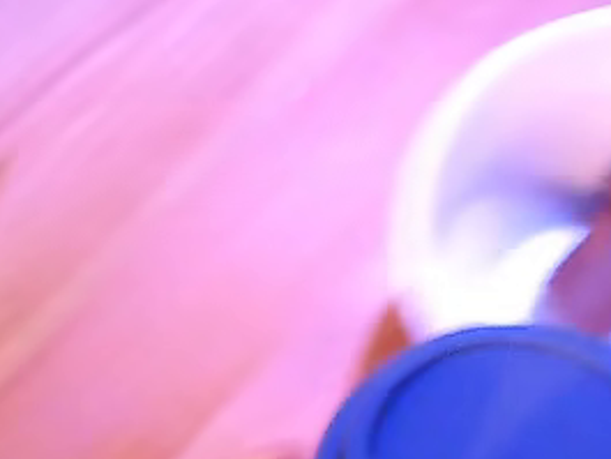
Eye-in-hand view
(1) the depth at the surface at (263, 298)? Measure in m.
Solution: About 0.257 meters.
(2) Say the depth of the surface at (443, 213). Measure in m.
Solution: About 0.178 meters.
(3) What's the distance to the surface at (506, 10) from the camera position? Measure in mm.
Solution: About 274 millimeters.
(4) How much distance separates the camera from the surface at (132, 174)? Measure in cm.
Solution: About 27.7 centimeters.
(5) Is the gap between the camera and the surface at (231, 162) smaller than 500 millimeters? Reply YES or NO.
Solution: YES.
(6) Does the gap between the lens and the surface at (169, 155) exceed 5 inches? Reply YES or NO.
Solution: YES.
